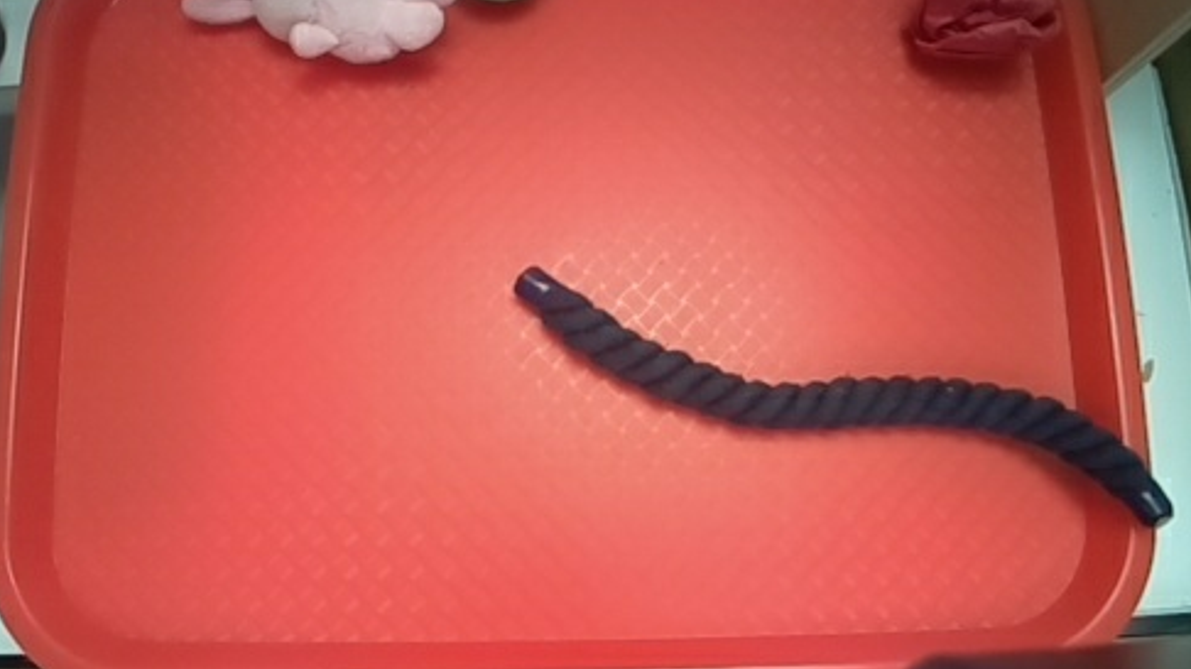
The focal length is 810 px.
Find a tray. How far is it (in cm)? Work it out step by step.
Pixel: (332, 415)
Edge pixels: (1, 294), (1128, 294)
Apparent span = 1128 − 1 = 1127 px
Real span ≈ 41.0 cm
Depth = focal length × real span / apparent span = 810 × 41.0 / 1127 = 29.5 cm
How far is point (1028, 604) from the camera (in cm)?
29.1
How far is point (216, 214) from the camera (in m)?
0.294
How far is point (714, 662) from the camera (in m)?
0.273
